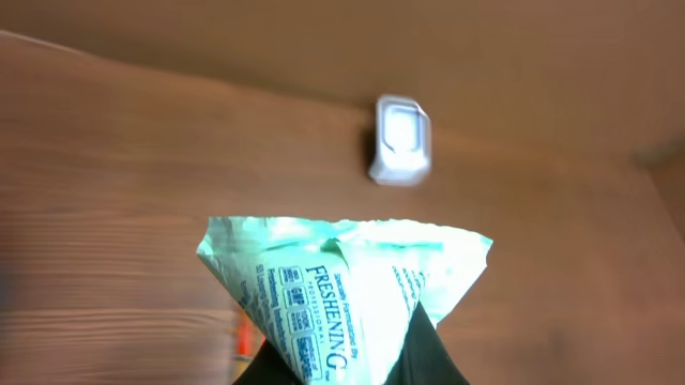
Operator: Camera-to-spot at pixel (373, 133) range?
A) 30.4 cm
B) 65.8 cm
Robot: B
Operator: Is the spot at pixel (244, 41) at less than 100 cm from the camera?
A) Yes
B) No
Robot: A
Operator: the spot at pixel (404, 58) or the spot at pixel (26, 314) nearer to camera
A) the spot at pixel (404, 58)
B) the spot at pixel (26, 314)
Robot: B
